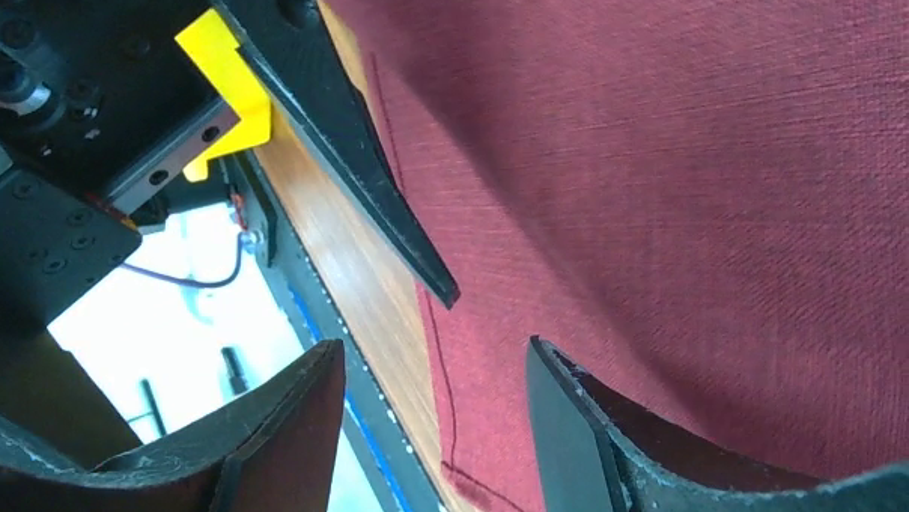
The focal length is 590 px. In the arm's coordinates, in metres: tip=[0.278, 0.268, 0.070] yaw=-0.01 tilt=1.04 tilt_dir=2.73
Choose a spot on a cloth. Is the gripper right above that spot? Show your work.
Cloth: pixel (643, 106)
Spot straight below the gripper: (592, 287)
Error right in the image ≈ 0.008 m
Error up in the image ≈ 0.055 m
Image right, in the arm's axes = (cos(yaw), sin(yaw)) = (cos(-0.01), sin(-0.01)) = (1.000, -0.010)
Image up, in the arm's axes = (-sin(yaw), cos(yaw)) = (0.010, 1.000)
Move = error right × image right + error up × image up = 0.008 × (1.000, -0.010) + 0.055 × (0.010, 1.000) = (0.009, 0.055) m
Goal = tip + move = (0.278, 0.268) + (0.009, 0.055) = (0.287, 0.323) m
Length of the move = √(0.009² + 0.055²) = 0.056 m
Lined up (within 0.02 m)? 0.056 ≥ 0.02, so no
